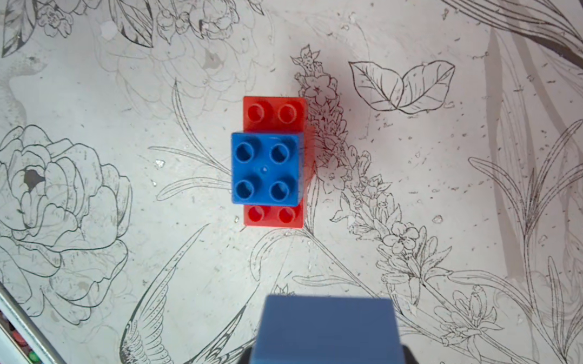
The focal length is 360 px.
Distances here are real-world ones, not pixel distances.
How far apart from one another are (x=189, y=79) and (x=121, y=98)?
0.161 ft

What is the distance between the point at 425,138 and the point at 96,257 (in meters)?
0.246

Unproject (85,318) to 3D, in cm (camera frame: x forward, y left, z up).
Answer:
(29.4, 15.2, -9.4)

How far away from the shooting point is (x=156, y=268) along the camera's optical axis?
27.7 cm

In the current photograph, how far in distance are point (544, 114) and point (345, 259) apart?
0.514ft

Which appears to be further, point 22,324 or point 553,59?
point 22,324

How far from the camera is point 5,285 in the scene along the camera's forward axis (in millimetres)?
299

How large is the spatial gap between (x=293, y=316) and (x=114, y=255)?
23.2 centimetres

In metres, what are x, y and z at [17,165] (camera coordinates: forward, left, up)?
(0.279, 0.193, 0.012)

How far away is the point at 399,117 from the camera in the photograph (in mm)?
230

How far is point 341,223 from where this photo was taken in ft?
0.817

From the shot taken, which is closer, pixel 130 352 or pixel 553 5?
pixel 553 5

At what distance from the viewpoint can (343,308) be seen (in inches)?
3.43

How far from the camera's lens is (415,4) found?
215mm

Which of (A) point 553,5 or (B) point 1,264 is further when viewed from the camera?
(B) point 1,264

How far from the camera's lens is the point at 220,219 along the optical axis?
0.860ft

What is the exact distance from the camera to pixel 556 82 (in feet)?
0.690

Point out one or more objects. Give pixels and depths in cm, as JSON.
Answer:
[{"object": "long blue brick", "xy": [330, 336], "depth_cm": 8.1}]
